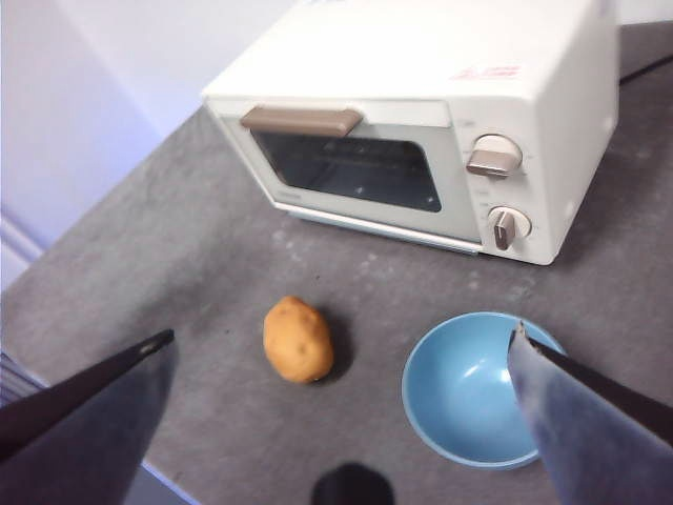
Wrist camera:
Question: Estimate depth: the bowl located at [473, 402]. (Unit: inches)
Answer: Approx. 15.3 in.

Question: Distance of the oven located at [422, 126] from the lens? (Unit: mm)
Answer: Approx. 374 mm.

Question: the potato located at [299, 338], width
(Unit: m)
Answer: Approx. 0.067 m.

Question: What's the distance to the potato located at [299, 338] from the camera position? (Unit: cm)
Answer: Approx. 43.4 cm.

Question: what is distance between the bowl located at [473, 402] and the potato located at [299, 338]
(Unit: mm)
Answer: Approx. 160 mm.

